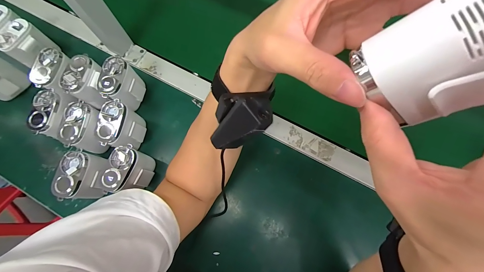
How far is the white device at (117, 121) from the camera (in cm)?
38.6
